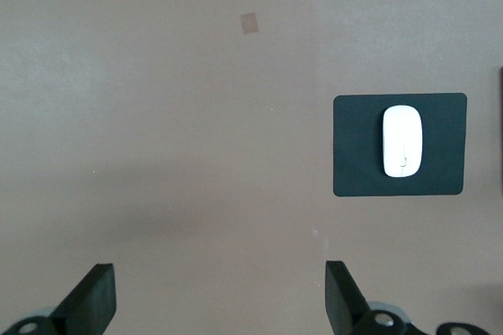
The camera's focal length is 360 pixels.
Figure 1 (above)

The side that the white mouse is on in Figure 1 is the right.
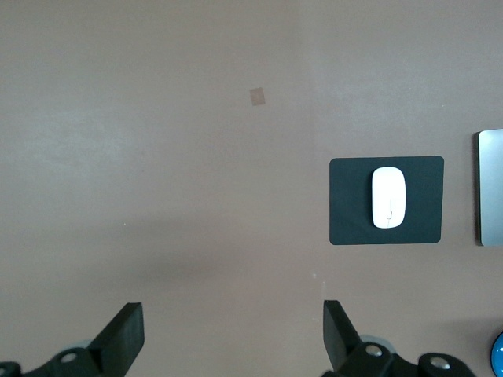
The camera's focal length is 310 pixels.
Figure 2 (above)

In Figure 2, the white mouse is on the right.
